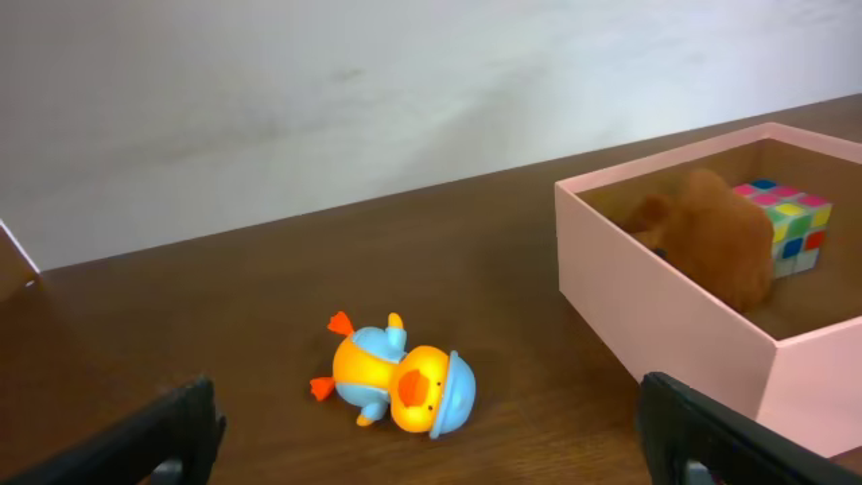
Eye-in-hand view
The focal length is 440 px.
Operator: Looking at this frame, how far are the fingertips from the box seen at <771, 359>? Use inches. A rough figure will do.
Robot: Around 6in to the box seen at <771, 359>.
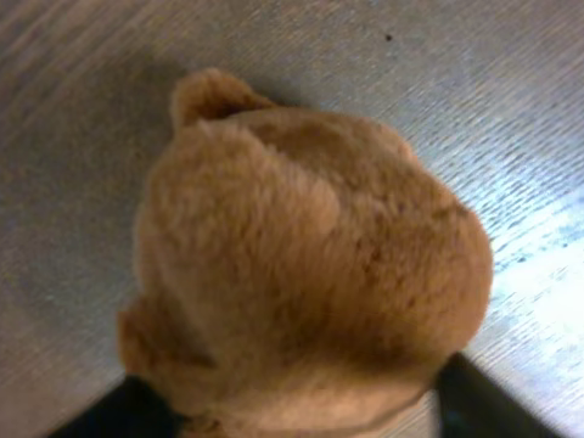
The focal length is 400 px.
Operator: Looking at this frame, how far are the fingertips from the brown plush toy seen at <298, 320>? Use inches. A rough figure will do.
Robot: Around 1in to the brown plush toy seen at <298, 320>.
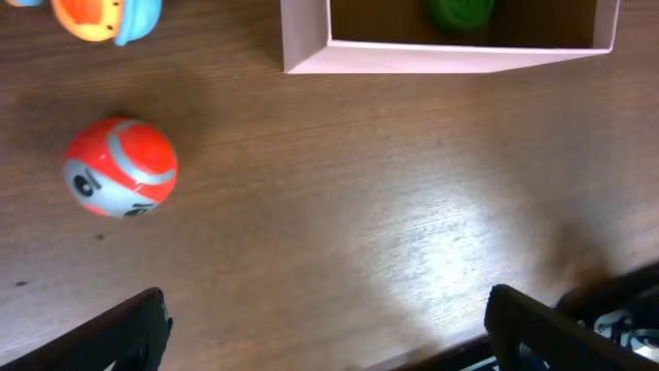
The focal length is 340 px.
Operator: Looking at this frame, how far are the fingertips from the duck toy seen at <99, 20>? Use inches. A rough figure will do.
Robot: Around 8in to the duck toy seen at <99, 20>.
